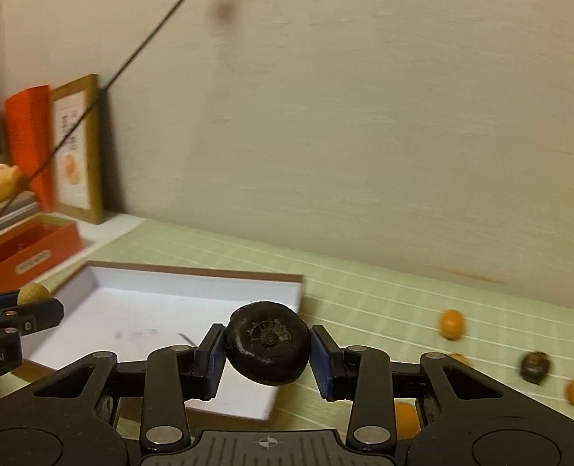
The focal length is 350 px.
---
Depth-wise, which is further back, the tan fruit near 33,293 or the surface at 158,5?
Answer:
The surface at 158,5.
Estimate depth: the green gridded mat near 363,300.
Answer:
44.2cm.
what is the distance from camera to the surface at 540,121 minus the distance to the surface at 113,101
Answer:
-34.3cm.
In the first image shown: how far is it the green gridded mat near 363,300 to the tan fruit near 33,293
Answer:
37.1cm.
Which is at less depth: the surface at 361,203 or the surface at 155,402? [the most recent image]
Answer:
The surface at 155,402.
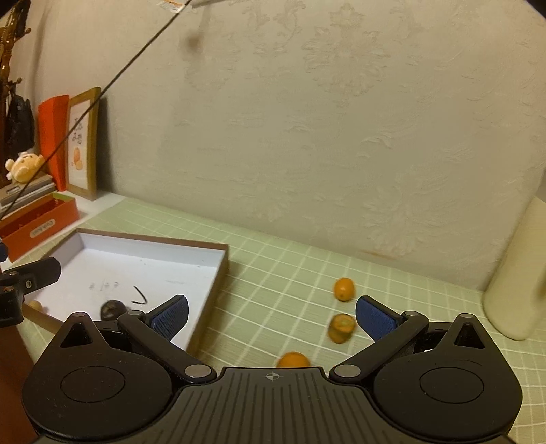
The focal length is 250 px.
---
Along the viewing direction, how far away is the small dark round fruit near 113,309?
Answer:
27.0cm.
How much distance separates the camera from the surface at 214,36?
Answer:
38.3cm.
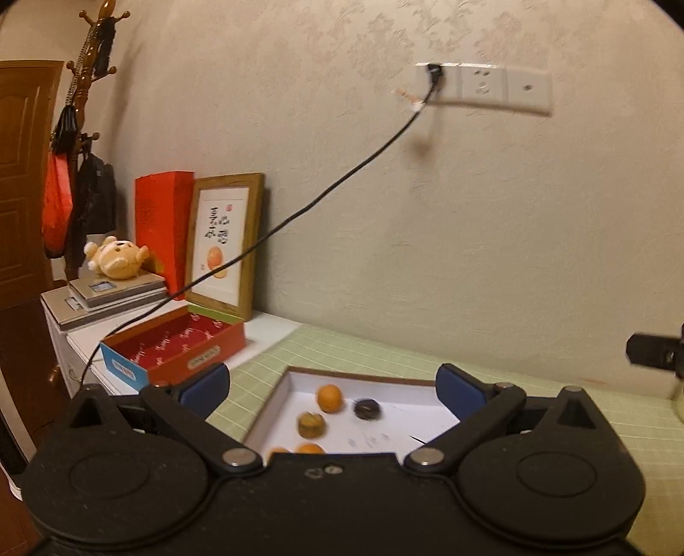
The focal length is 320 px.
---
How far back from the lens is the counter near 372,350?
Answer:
61.3cm.
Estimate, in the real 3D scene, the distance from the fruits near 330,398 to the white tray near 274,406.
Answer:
7.7cm.
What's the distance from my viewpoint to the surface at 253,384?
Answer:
48.6cm.
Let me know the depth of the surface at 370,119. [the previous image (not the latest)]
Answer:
35.9cm.
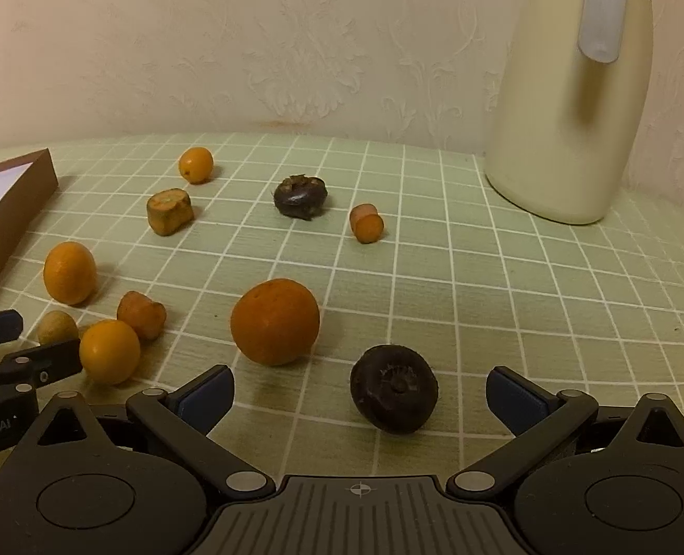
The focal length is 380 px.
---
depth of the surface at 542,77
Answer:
23.8cm.
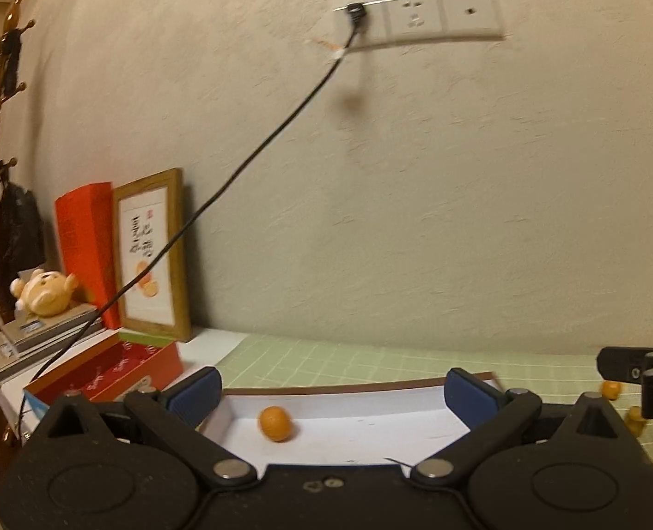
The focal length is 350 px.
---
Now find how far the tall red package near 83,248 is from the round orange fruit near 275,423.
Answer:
70.6cm.
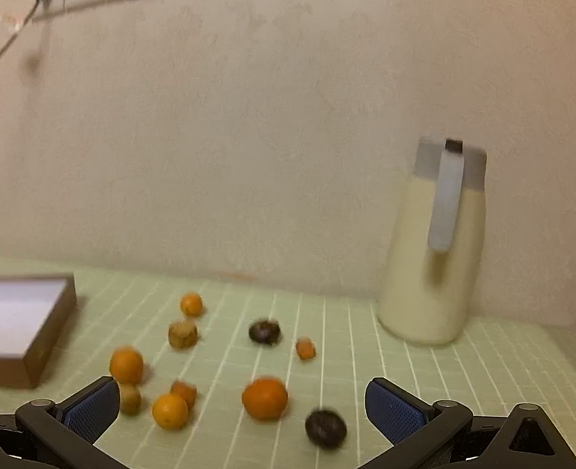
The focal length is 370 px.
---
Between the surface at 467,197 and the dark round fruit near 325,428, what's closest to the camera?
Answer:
The dark round fruit near 325,428.
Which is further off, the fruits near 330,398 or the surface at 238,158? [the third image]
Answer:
The surface at 238,158.
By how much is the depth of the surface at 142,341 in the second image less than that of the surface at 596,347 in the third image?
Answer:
38.8cm.
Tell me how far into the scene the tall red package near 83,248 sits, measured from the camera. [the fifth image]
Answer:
71.4cm.
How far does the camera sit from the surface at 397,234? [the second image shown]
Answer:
42.1cm.
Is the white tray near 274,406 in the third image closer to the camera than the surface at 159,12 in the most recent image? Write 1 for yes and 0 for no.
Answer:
1
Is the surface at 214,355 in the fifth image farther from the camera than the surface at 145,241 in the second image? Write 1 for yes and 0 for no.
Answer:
1
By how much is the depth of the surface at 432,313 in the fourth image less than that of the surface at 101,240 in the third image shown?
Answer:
79.0cm.
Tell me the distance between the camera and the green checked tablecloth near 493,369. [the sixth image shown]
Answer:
43.2cm.
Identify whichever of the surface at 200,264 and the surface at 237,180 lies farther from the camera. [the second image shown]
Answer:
The surface at 237,180.
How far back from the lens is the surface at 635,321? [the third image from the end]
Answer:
21.4cm.
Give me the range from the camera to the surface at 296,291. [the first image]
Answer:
42.1cm.
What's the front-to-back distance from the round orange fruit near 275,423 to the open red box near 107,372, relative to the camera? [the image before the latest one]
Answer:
18.1cm.
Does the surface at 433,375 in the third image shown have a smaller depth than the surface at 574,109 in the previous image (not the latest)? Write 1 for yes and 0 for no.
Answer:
0
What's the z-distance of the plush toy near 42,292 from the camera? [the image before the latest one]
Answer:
63.6cm.
